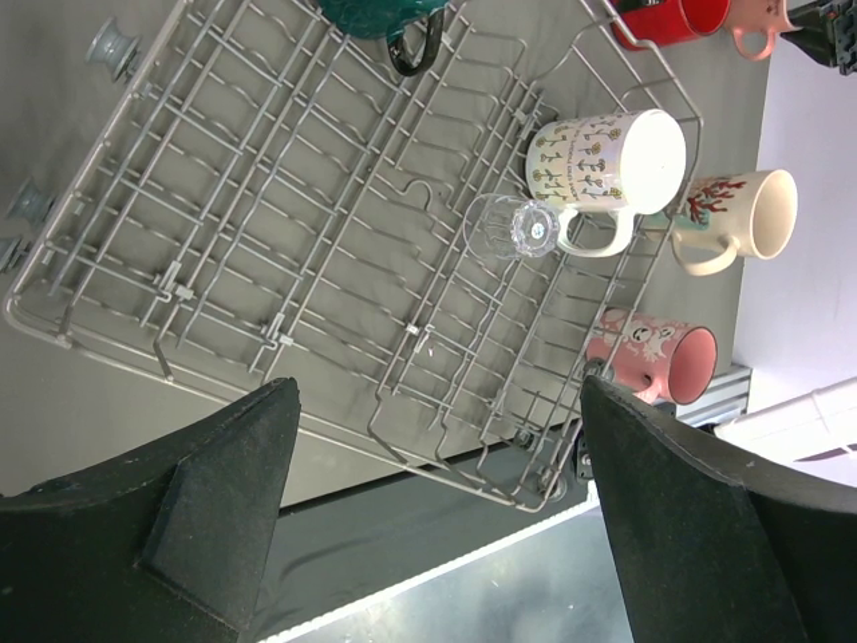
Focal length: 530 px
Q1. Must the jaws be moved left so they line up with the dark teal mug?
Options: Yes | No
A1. Yes

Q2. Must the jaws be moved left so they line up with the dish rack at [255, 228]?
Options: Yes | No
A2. Yes

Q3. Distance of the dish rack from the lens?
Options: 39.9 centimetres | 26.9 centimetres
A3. 39.9 centimetres

